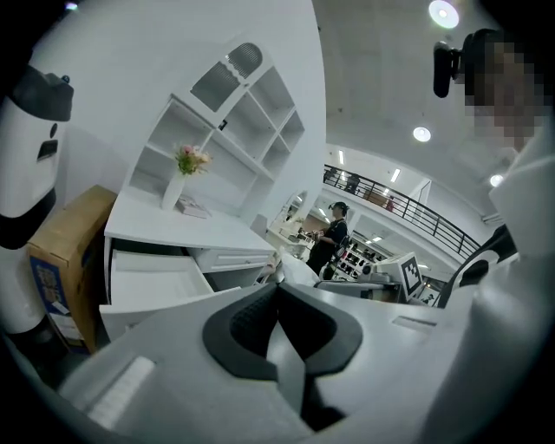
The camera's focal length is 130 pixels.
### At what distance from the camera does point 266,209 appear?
~177.9 centimeters

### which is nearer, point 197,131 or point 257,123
point 197,131

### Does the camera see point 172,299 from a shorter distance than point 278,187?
yep

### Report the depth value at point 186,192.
~89.2 centimeters

